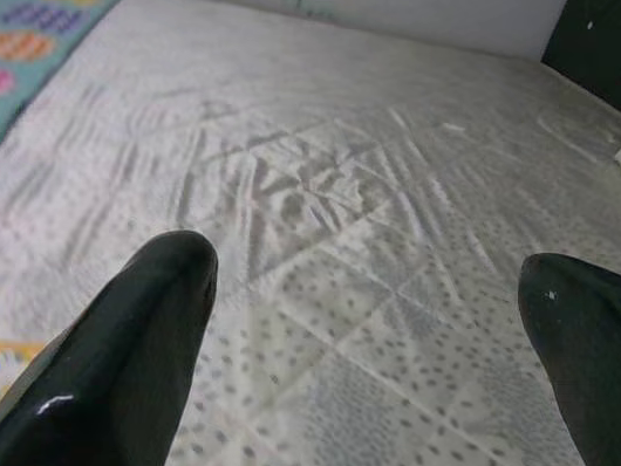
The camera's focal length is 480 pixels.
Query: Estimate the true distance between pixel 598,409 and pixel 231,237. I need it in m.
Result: roughly 0.408 m
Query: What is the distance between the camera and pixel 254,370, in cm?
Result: roughly 34.3 cm
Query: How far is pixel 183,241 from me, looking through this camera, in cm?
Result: roughly 9.3 cm
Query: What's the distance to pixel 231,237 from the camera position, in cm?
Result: roughly 46.2 cm
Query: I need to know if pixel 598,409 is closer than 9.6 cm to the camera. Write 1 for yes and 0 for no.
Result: 1
